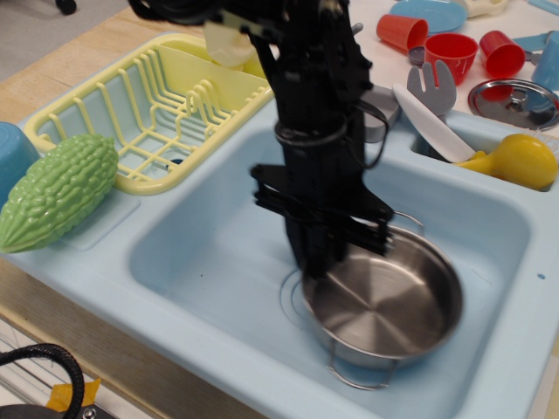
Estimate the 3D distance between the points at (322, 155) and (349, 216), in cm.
5.3
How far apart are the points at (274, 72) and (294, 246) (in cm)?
12.0
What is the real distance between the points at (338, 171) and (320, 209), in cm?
3.6
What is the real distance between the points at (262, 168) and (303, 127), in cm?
6.9
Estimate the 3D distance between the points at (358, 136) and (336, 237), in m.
0.062
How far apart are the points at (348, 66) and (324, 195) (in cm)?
7.4
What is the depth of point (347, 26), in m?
0.255
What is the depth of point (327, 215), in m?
0.319
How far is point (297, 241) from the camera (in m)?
0.339
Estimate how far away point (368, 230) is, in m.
0.313
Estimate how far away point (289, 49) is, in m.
0.292
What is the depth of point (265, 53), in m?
0.275
